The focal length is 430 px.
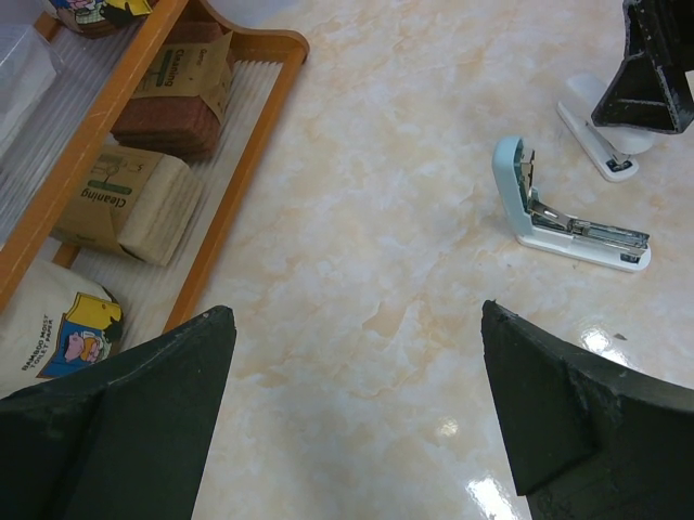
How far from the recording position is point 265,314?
1.317 ft

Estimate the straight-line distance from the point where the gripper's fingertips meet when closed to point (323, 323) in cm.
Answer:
24.2

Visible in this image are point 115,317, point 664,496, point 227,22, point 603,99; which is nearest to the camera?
point 664,496

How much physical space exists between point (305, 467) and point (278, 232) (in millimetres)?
222

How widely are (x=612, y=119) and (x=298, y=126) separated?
0.31 meters

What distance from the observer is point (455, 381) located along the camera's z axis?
1.129ft

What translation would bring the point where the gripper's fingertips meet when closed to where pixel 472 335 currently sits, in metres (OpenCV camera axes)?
(0.100, 0.044, 0.207)

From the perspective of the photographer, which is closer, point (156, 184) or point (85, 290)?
point (85, 290)

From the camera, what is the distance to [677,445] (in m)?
0.06

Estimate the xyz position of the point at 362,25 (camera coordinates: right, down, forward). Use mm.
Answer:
(13, -300, 537)

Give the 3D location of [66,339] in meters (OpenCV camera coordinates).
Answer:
(-0.231, 0.064, 0.338)

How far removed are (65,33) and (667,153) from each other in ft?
1.83

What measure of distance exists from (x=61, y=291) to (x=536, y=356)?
0.37 meters

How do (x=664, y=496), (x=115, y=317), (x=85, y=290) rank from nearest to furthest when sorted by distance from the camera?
(x=664, y=496)
(x=85, y=290)
(x=115, y=317)

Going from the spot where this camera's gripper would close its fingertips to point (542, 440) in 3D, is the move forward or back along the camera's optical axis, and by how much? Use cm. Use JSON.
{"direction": "back", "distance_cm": 5.2}

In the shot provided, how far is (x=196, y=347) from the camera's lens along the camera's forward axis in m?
0.12

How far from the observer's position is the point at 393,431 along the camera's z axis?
1.111 feet

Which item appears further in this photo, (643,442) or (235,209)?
(235,209)

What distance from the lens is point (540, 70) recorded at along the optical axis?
45.3cm

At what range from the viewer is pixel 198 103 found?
1.440ft

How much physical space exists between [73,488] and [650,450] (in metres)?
0.09

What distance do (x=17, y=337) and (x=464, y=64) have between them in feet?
1.62

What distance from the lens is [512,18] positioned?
49.2cm

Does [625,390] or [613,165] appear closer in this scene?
[625,390]

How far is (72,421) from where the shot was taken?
0.220 ft

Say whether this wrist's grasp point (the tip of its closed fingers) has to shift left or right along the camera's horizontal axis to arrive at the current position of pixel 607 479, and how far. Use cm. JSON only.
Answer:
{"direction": "right", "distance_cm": 4.3}

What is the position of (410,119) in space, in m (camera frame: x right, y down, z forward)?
(0.063, -0.154, 0.461)
